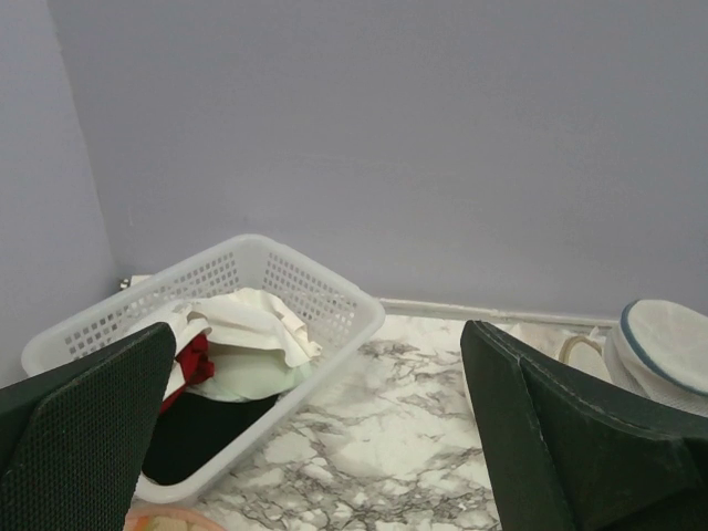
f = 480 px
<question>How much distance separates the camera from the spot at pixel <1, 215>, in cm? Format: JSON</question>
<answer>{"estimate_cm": 47.6}</answer>
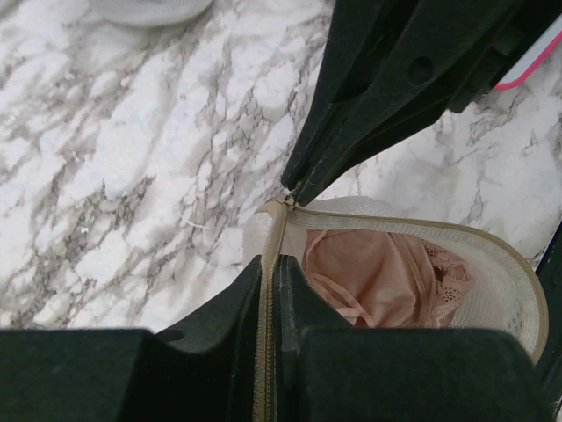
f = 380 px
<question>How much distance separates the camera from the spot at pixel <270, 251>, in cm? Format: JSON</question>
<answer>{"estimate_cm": 14.3}</answer>
